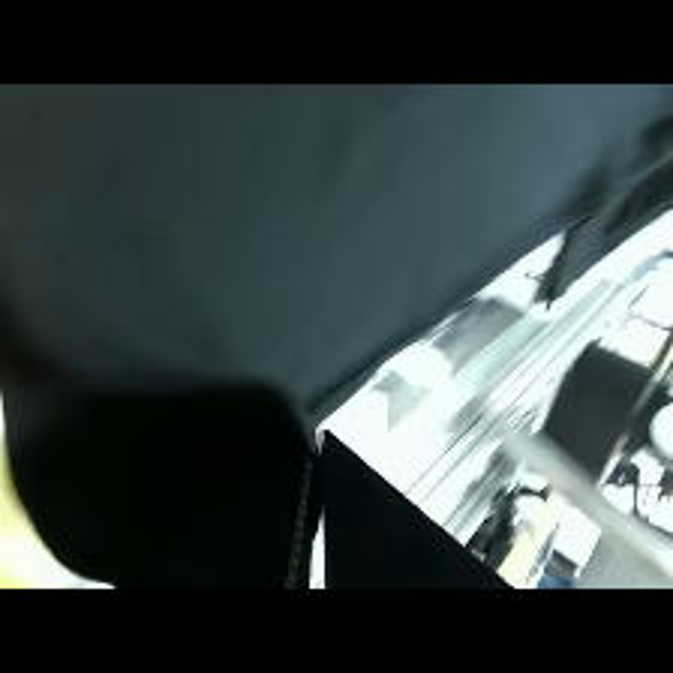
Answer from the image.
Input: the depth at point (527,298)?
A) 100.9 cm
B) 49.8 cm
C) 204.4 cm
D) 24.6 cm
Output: B
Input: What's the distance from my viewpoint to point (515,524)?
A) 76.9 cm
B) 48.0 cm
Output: A
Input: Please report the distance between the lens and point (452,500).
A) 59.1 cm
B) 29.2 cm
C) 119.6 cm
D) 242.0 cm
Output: A
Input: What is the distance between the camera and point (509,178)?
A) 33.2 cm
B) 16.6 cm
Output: A
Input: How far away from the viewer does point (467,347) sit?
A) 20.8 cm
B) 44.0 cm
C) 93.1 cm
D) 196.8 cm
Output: B
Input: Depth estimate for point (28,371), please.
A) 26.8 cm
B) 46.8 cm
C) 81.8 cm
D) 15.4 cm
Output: D
